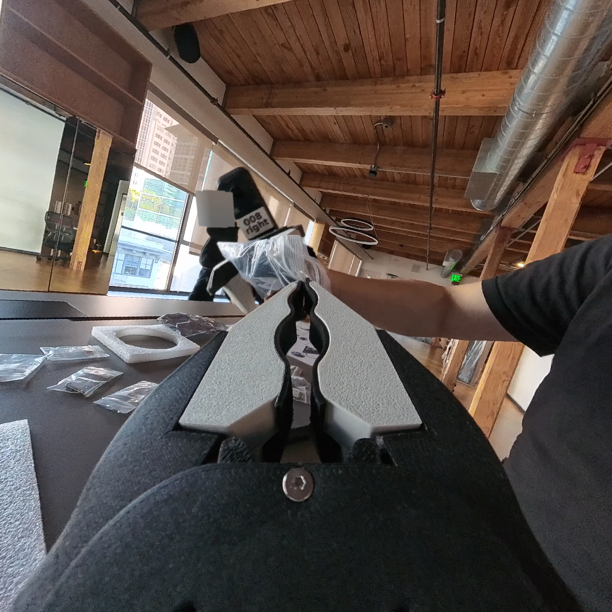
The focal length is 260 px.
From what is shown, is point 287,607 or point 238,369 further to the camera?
point 238,369

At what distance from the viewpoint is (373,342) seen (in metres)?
0.090

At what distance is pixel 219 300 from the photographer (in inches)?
192.69

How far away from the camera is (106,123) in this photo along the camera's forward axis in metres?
2.574

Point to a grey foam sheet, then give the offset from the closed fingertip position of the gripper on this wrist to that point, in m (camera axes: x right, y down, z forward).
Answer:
[16,480], offset (-0.188, 0.128, 0.015)

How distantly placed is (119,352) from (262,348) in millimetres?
373

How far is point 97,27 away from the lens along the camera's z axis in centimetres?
221.9

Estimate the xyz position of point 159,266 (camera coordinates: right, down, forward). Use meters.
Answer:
(-2.203, -0.598, 3.871)

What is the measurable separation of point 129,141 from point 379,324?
3.395m

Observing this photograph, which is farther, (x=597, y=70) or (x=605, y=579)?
(x=597, y=70)

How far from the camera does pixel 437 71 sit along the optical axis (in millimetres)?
1827

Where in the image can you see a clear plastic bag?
(269,261)

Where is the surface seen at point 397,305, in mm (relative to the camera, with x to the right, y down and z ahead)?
(138, 0, 386)

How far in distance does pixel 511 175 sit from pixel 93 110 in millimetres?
4130

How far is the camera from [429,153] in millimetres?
3609

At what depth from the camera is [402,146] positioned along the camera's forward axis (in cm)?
375.4

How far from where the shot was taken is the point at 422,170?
3.652 m

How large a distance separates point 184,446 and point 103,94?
3.741 metres

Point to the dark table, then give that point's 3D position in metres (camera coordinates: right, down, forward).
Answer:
(83, 430), at (-0.195, 0.109, 0.224)

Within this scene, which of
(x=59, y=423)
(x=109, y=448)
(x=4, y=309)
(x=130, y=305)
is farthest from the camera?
(x=130, y=305)
